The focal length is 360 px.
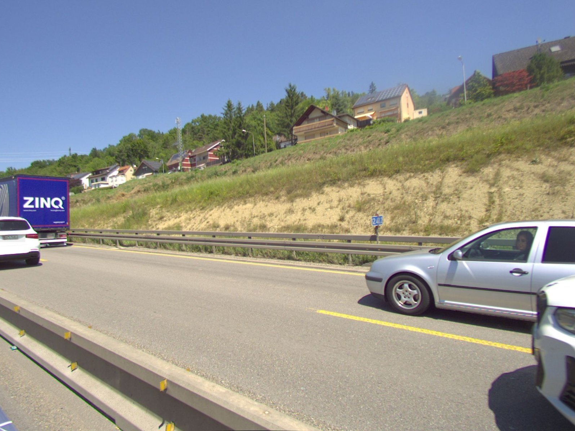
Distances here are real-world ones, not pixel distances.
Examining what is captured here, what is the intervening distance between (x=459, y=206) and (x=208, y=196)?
15.9 metres

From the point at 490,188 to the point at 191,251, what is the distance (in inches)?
472

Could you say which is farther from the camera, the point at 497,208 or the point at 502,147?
the point at 502,147

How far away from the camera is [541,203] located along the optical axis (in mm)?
12432

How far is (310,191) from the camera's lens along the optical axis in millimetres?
19467

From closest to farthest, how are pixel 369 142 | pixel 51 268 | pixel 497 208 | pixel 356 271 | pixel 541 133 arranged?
pixel 356 271 → pixel 51 268 → pixel 497 208 → pixel 541 133 → pixel 369 142

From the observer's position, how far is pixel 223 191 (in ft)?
80.1

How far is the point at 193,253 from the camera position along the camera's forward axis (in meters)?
14.8

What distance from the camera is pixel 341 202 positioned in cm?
1739

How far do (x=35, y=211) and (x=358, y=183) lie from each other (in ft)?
53.6

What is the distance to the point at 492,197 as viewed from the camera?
13576 mm

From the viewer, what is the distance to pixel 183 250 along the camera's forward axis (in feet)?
50.1

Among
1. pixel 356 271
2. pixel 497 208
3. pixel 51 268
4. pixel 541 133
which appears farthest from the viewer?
pixel 541 133

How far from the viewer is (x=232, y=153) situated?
7202 centimetres

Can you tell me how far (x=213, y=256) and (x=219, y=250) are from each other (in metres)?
0.67

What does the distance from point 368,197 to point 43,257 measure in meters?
13.0

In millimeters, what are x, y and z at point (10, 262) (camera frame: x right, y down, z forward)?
(-7673, 1267, 9399)

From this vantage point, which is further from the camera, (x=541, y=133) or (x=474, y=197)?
(x=541, y=133)

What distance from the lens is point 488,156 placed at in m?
15.9

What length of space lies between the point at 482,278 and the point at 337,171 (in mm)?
15041

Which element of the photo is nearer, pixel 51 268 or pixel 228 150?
pixel 51 268

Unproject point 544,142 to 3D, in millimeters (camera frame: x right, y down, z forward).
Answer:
(10282, -2854, 15271)

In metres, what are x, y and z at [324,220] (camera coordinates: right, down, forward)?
(1.68, 0.21, 16.72)
